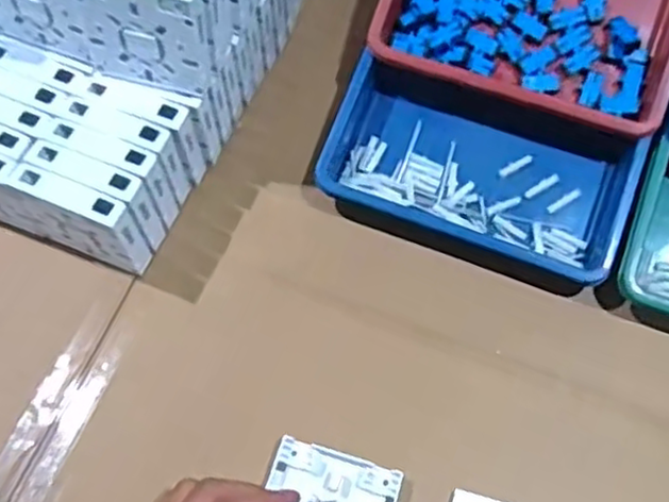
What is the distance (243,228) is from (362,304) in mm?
115

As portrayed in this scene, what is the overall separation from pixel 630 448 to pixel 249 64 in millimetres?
423

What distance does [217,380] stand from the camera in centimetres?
54.3

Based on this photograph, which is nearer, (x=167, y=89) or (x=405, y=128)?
(x=167, y=89)

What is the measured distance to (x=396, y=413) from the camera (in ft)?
1.758

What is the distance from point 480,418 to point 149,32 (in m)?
0.364

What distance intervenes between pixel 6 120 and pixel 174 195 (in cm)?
13.0

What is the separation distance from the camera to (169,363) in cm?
54.4

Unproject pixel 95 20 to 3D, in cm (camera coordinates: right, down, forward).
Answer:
(-16.5, -15.9, 49.5)

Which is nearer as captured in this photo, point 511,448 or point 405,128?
point 511,448

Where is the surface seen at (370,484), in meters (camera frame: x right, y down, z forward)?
(0.025, 0.158, 0.492)

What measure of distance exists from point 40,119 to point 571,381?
43.6 centimetres

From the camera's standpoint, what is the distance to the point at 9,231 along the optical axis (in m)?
0.587

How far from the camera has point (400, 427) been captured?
0.533 meters

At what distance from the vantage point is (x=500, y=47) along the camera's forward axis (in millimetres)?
577

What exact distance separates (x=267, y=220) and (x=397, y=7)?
0.663ft

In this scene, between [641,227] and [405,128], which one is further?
[405,128]

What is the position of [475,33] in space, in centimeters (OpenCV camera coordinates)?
(11.6, -17.9, 57.7)

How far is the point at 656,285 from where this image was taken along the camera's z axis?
54.3 centimetres

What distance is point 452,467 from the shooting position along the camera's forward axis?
52.1 centimetres

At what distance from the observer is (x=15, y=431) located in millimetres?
522
